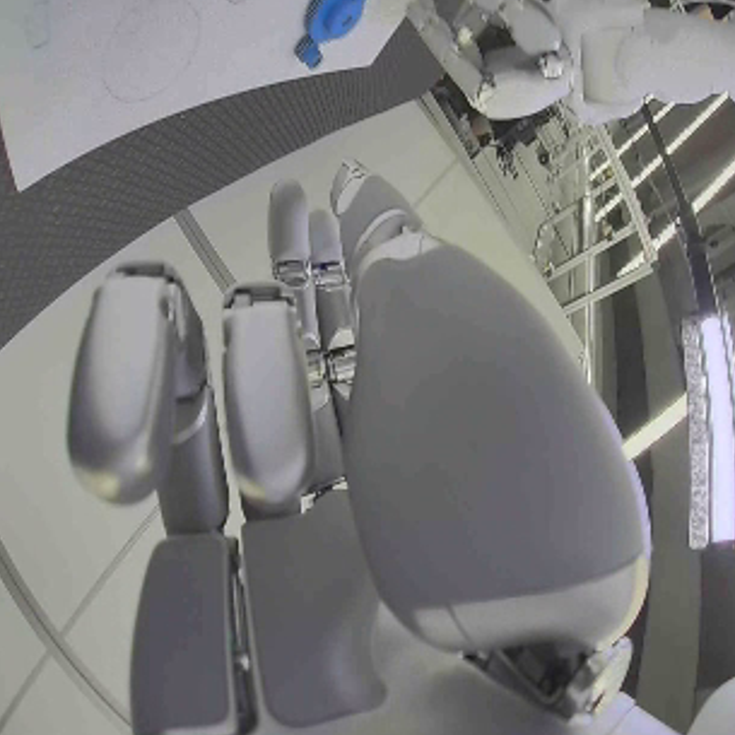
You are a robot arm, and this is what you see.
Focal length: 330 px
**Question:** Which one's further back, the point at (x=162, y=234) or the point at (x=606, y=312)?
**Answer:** the point at (x=606, y=312)

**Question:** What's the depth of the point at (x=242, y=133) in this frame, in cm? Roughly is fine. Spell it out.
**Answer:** twenty-eight centimetres

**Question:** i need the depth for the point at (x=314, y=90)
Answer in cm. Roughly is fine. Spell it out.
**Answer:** thirty-one centimetres

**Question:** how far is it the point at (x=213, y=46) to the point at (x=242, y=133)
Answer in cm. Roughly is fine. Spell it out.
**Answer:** thirteen centimetres

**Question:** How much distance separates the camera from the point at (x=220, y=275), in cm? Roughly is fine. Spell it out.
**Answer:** ninety-seven centimetres

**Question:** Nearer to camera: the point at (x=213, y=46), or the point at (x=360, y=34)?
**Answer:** the point at (x=213, y=46)

